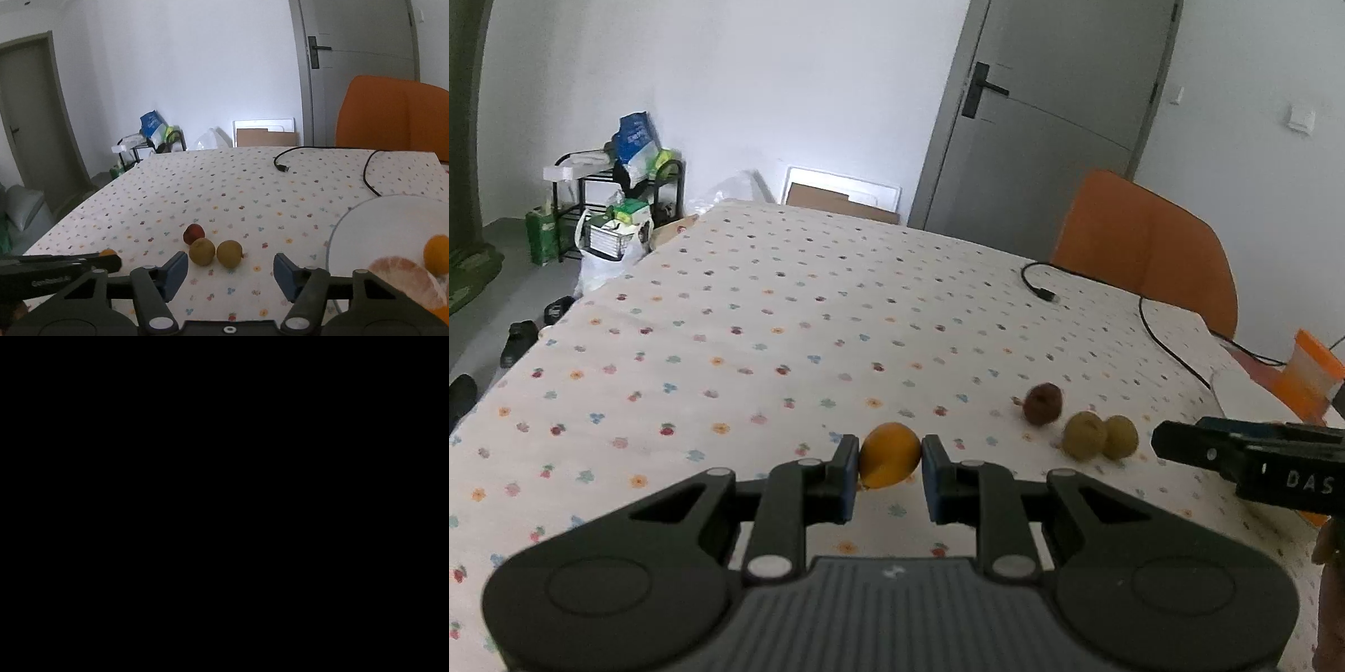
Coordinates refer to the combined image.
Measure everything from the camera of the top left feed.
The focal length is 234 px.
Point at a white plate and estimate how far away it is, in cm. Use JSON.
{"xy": [388, 219], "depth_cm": 20.2}
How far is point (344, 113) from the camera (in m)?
0.520
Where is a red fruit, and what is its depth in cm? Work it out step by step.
Pixel: (194, 234)
Opposite edges: (182, 239), (202, 228)
Span in pixels = sqrt((202 - 182)^2 + (239 - 228)^2) = 23 px
Real span: about 2.5 cm
Distance from the camera = focal length * real span / span in pixels = 234 * 2.5 / 23 = 25.4 cm
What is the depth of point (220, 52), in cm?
142.7
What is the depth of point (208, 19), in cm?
129.6
